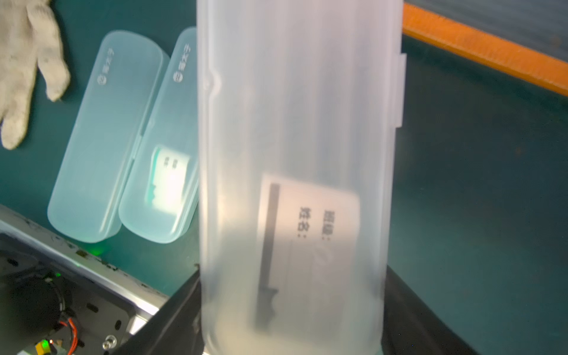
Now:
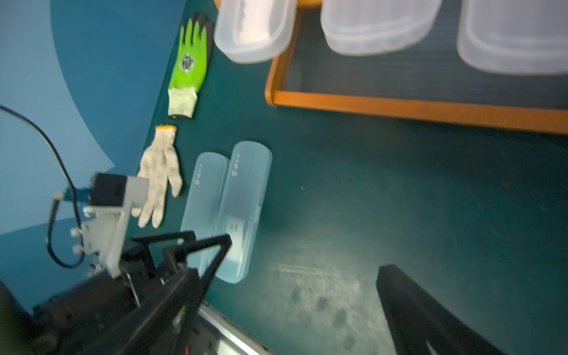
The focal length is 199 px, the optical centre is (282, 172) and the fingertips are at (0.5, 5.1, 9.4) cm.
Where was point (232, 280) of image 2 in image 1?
[162, 239]
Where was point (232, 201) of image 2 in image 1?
[170, 122]
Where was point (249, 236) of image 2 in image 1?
[197, 178]
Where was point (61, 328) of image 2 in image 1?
out of view
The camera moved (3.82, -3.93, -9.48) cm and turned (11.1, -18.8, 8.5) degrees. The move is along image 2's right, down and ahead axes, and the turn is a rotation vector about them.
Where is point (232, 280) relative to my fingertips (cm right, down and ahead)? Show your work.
Same point in image 1: (162, 239)
Lens distortion: small
Without the rotation = (162, 239) rotated by (-11.1, 18.8, -8.5) degrees = (245, 286)
Parallax in x = 245 - 232 = 13 px
Pixels from centre = 245 - 282 = -37 px
Depth = (focal length · move right - pixels from centre · move ahead) / parallax = (199 · 3.82 - (-37) · (-9.48)) / 13 = (760.18 - 350.76) / 13 = 409.42 / 13 = 31.5 cm
Right of the camera ≈ -7.9 cm
Down from the camera ≈ 16.0 cm
Offset = (right, down, depth) - fingertips = (-7.9, 16.0, 31.5) - (0.5, 5.1, 9.4) = (-8.4, 10.9, 22.1) cm
Would closing now pinch that exact spot? no
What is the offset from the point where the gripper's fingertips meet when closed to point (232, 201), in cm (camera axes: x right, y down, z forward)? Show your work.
Same point in image 1: (170, 122)
Lens distortion: small, but non-square pixels can throw off triangulation
Depth by eye ≈ 34.1 cm
Right of the camera ≈ -8.5 cm
Down from the camera ≈ 4.6 cm
Offset = (right, down, depth) - fingertips = (-8.5, 4.6, 34.1) - (0.5, 5.1, 9.4) = (-9.0, -0.5, 24.7) cm
Would closing now pinch that exact spot? no
